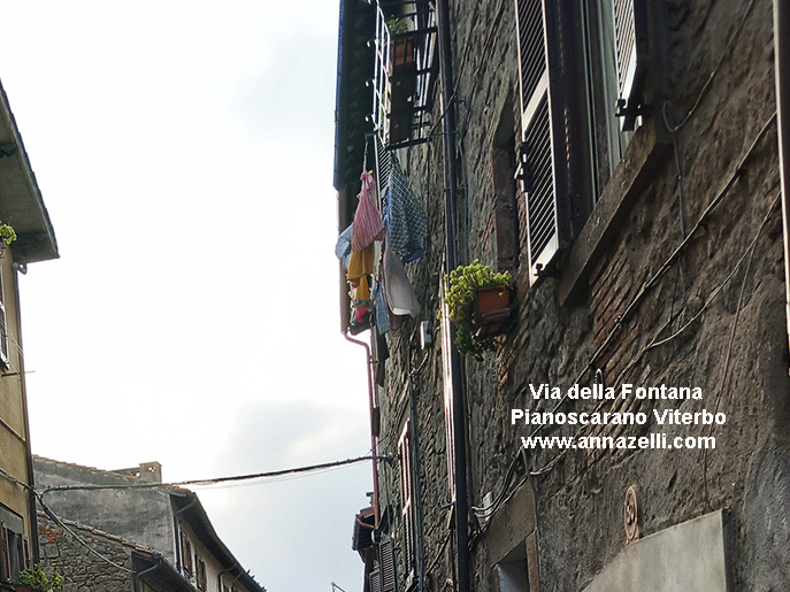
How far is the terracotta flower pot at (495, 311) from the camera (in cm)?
760.9
